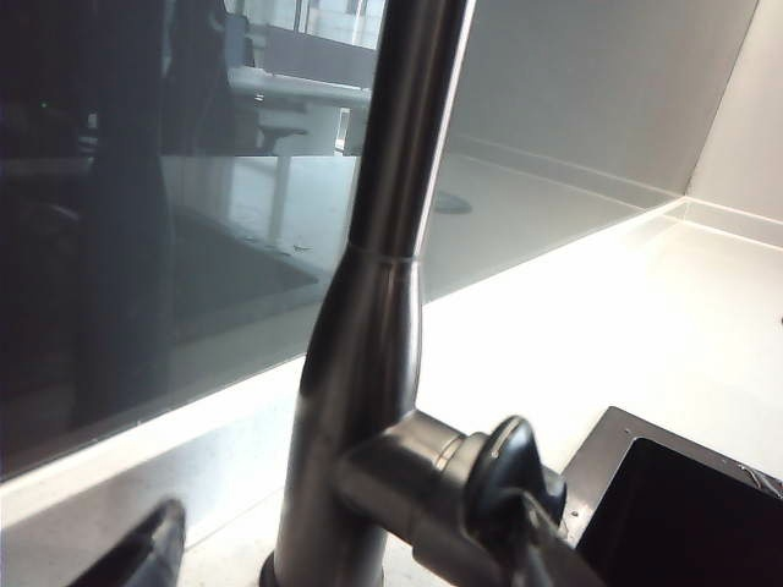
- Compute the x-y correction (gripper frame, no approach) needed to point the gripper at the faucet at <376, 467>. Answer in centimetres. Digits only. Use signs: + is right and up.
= (0.1, -5.2)
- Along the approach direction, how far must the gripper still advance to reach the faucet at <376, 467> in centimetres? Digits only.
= 6.1
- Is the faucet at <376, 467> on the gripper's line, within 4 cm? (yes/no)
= No.
